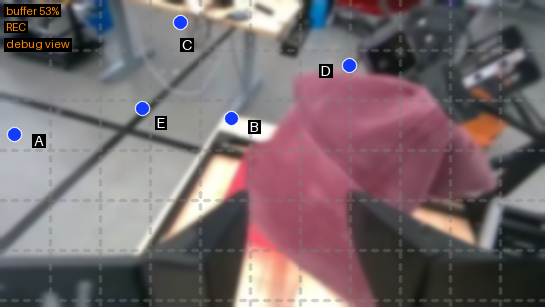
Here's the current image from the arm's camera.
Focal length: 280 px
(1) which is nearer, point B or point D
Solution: Point B
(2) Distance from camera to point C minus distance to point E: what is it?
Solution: Approximately 1.33m
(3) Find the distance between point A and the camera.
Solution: Approximately 1.89m
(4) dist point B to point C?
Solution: Approximately 3.33m
